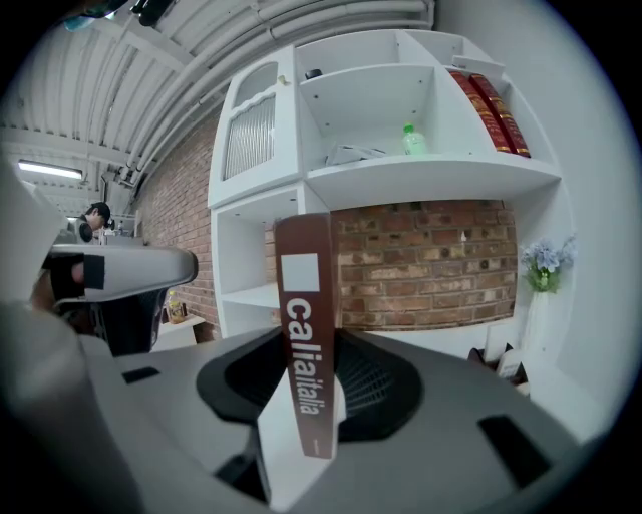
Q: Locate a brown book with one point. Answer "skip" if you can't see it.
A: 305,331
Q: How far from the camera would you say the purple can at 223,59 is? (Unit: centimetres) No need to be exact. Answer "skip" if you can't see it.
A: skip
